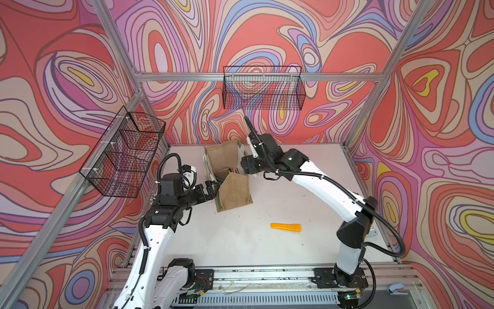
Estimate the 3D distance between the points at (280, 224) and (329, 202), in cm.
44.7
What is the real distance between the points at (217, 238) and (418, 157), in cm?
89.9
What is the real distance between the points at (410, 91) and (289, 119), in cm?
55.4
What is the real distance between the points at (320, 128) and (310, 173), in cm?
76.2
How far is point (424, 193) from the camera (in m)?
0.708
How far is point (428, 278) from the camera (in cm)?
70.9
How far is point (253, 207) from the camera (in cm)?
95.0
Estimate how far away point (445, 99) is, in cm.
64.1
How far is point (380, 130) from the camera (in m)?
0.895
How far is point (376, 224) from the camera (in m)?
0.904
